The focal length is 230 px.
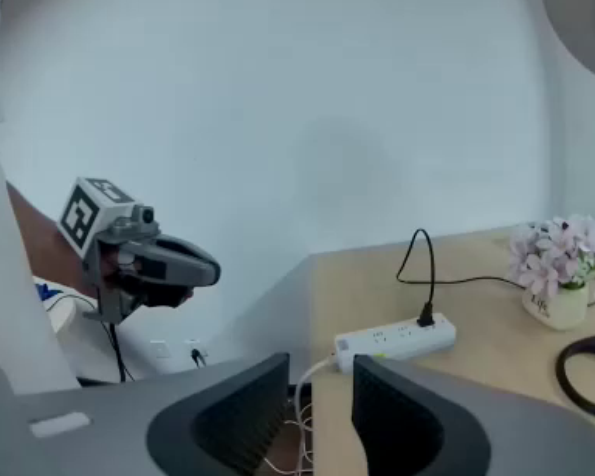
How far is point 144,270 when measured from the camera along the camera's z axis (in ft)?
0.836

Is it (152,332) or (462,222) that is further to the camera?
(152,332)

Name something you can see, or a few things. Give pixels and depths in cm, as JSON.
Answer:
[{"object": "strip", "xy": [395, 340], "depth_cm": 32.5}]

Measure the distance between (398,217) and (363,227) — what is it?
0.448 feet

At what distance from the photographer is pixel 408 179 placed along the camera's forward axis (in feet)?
2.474

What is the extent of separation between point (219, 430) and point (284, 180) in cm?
75.5

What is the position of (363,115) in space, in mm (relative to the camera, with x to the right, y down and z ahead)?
(211, -405, 701)

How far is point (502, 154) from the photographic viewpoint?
70.2cm

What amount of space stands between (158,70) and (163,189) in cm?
43.0

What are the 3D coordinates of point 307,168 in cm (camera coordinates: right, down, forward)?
(3.2, -23.1, 75.8)

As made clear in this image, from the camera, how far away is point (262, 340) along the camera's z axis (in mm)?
965

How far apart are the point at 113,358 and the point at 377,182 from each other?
1632mm

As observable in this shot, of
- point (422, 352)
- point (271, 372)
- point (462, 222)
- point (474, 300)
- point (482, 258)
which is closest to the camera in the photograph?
point (271, 372)

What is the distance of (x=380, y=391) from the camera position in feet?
0.251

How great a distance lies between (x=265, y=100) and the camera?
70.0 cm

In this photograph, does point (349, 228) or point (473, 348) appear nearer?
point (473, 348)

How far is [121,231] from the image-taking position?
25.8cm

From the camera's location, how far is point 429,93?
663mm
